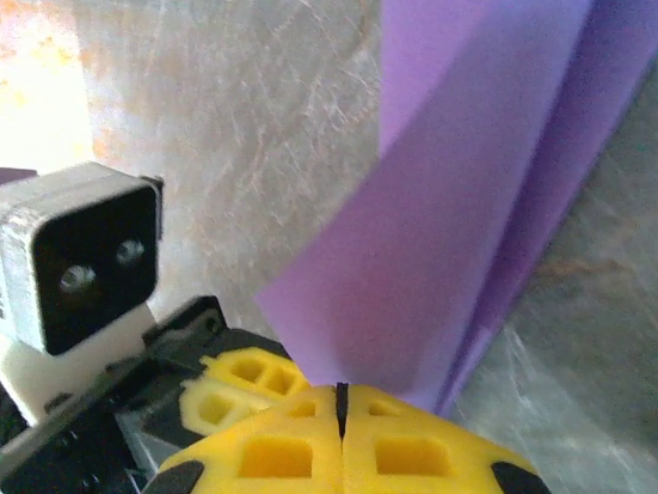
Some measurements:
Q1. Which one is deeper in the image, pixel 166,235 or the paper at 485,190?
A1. pixel 166,235

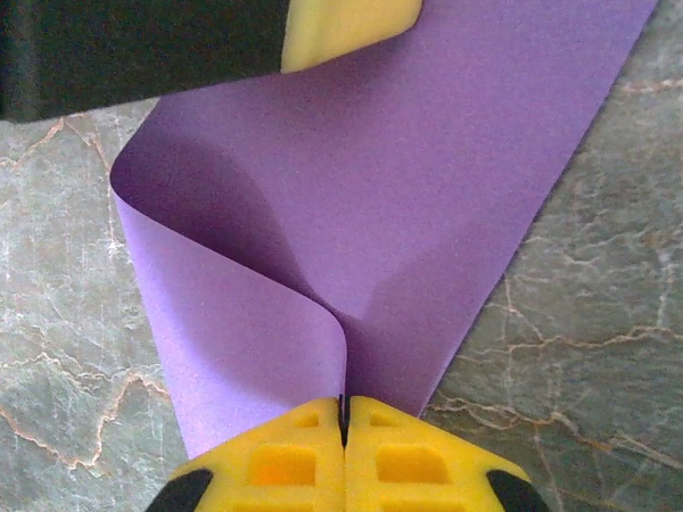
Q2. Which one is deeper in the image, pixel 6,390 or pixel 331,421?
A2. pixel 6,390

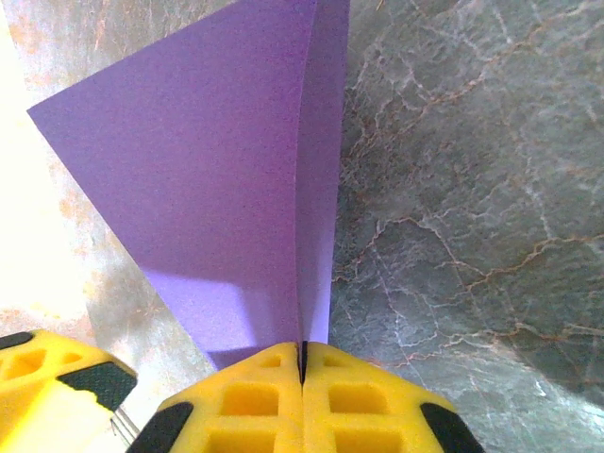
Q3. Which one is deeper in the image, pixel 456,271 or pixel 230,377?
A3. pixel 456,271

